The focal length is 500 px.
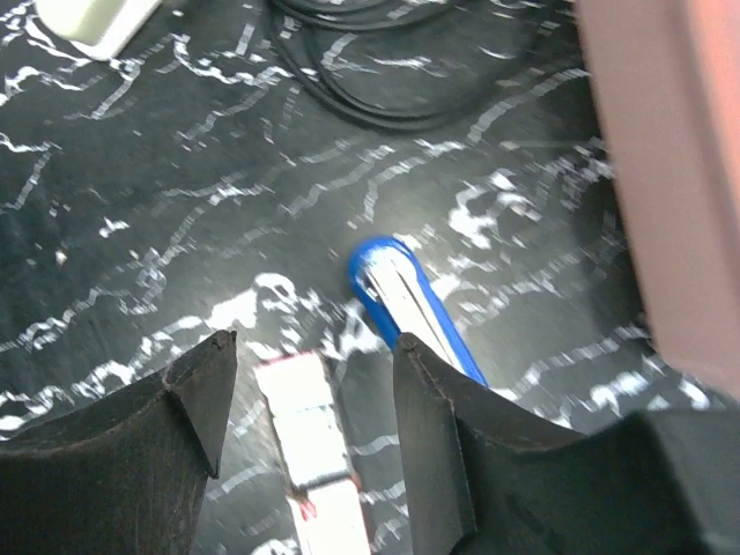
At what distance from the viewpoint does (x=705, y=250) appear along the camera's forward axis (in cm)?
19.8

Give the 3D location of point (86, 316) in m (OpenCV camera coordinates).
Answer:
(-0.160, 0.022, 0.271)

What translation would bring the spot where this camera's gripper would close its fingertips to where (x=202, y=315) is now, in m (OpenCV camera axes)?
(-0.075, 0.002, 0.124)

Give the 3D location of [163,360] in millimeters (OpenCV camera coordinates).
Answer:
(-115, 46, 272)

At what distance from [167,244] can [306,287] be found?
0.268 ft

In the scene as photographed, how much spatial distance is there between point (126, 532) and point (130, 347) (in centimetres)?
22.5

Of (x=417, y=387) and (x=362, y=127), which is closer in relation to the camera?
(x=417, y=387)

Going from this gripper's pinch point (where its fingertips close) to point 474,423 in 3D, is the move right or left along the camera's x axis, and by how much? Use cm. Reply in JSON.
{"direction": "right", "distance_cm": 3.4}

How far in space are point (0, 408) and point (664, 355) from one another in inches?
14.21

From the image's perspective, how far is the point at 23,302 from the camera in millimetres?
271

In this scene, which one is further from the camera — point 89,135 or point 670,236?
point 89,135

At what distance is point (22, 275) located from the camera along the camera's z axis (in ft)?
0.888

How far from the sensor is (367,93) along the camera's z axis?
0.273 m

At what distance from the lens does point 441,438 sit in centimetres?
8.4

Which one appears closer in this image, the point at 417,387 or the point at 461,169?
the point at 417,387

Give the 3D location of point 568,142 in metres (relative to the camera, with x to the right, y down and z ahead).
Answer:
(0.105, -0.072, 0.275)

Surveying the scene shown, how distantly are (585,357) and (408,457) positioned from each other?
0.189 meters

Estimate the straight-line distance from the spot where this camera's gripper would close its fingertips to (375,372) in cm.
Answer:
13.1

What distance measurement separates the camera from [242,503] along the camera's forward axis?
0.893 feet

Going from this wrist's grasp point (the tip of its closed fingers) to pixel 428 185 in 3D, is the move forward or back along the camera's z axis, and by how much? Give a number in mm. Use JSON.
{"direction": "forward", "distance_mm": 126}

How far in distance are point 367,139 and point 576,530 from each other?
0.249m

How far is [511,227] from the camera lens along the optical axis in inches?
10.81

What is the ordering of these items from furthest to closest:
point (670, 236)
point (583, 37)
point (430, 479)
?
point (583, 37), point (670, 236), point (430, 479)

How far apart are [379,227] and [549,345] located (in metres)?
0.111

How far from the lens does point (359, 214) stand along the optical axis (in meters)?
0.274

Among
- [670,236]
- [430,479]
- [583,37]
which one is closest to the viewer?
[430,479]

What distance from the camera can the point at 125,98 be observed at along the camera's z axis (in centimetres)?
27.2
